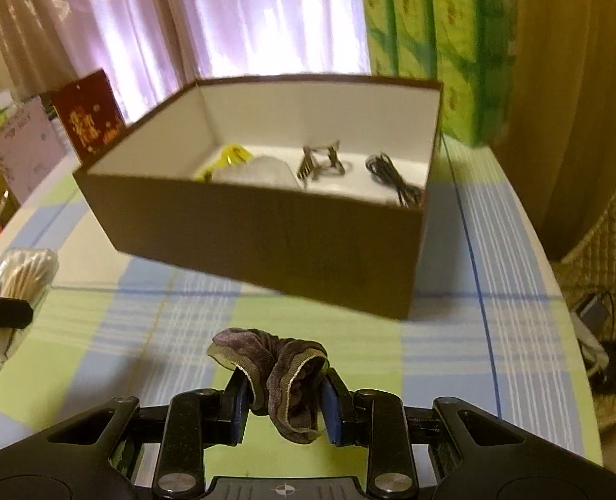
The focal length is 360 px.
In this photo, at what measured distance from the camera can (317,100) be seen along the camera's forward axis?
0.448 meters

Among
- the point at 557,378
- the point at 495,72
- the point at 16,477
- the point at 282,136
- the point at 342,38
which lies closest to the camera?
the point at 16,477

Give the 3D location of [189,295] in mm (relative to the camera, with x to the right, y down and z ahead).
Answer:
(-117, 44, 349)

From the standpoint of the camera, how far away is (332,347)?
0.954ft

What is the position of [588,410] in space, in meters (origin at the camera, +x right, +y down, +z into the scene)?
(0.231, 0.120, 0.212)

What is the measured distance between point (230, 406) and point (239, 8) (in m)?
1.591

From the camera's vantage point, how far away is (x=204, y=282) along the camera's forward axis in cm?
35.8

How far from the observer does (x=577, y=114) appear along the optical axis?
585 mm

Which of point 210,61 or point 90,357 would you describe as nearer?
point 90,357

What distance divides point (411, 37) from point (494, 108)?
0.524 feet

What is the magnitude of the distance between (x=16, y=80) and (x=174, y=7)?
1.044 meters

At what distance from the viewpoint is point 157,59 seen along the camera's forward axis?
1.348 meters

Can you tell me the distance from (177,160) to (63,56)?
5.113 feet

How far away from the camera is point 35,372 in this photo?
11.50 inches

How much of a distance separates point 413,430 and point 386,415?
0.011 m

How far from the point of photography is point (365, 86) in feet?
1.353

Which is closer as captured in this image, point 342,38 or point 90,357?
point 90,357

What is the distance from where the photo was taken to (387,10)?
48.3cm

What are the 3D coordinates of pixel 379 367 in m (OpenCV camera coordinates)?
(0.057, 0.090, 0.273)

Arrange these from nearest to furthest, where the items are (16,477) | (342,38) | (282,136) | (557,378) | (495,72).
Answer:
(16,477) < (557,378) < (495,72) < (282,136) < (342,38)

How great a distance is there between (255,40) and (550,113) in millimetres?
1180

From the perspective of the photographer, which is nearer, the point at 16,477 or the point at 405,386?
the point at 16,477

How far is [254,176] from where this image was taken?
387 millimetres
